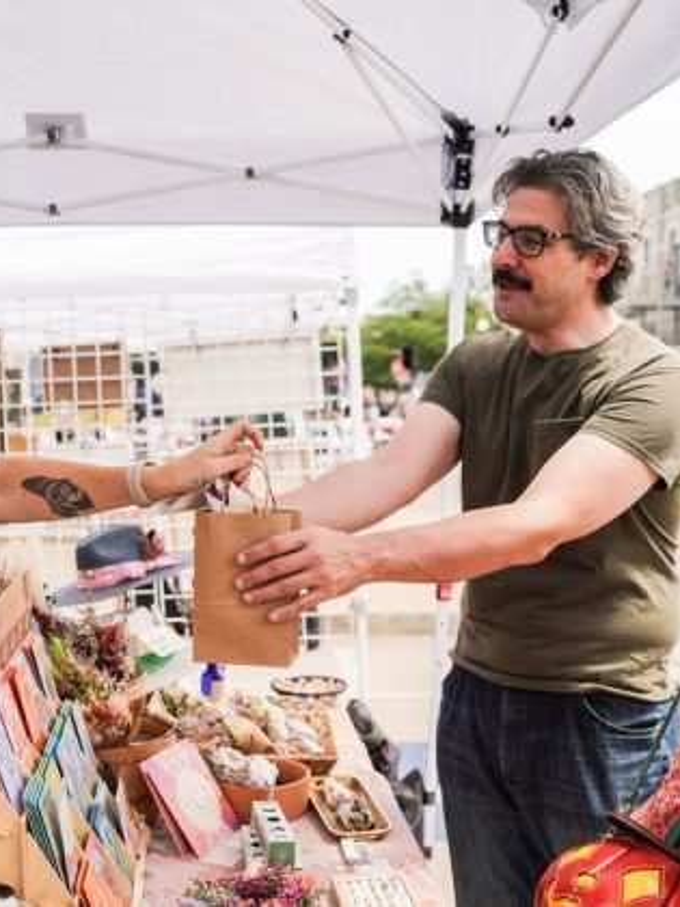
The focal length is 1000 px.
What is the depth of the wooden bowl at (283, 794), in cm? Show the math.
Edges: (216, 781), (311, 781)
Real size ~ 23.4 cm
Size in the image = 311 - 216 = 95 px
Depth = focal length * real size / size in the image = 1000 * 23.4 / 95 = 246.3 cm
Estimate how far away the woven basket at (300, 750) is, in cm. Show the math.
Edges: (271, 748), (336, 749)
Real size ~ 18.7 cm
Size in the image = sqrt((336 - 271)**2 + (749 - 748)**2) = 65 px
Depth = focal length * real size / size in the image = 1000 * 18.7 / 65 = 287.7 cm
